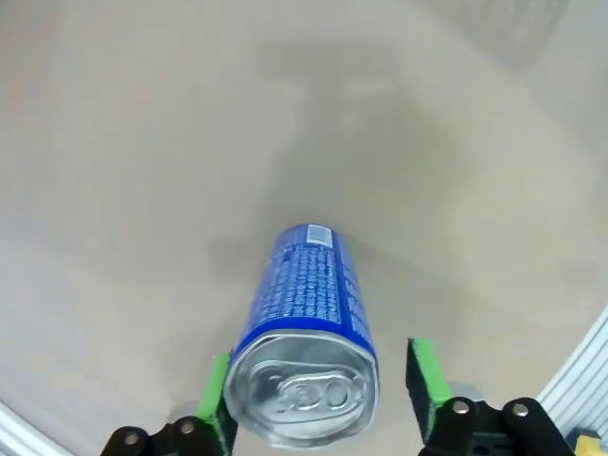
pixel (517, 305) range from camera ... 247 millimetres
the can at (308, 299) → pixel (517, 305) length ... 197 millimetres
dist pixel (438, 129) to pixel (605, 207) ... 149 millimetres
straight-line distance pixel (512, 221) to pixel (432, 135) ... 80 millimetres
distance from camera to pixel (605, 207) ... 226 millimetres
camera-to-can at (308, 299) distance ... 127 millimetres
